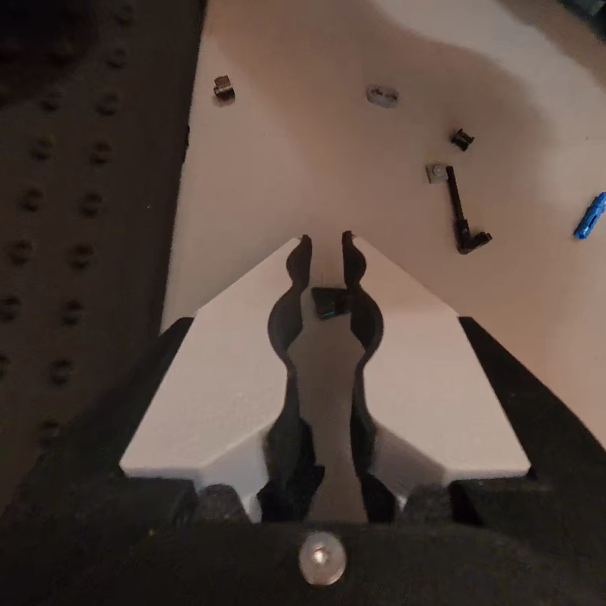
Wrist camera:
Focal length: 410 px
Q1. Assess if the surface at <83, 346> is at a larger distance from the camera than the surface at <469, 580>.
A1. Yes.

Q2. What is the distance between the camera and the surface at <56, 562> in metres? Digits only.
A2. 0.057

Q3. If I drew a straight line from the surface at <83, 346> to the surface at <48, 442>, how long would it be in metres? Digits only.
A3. 0.035

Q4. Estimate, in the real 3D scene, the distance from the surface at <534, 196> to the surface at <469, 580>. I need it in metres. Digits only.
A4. 0.176

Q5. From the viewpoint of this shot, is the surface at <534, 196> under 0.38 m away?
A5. Yes.

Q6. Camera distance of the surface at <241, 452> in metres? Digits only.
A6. 0.068

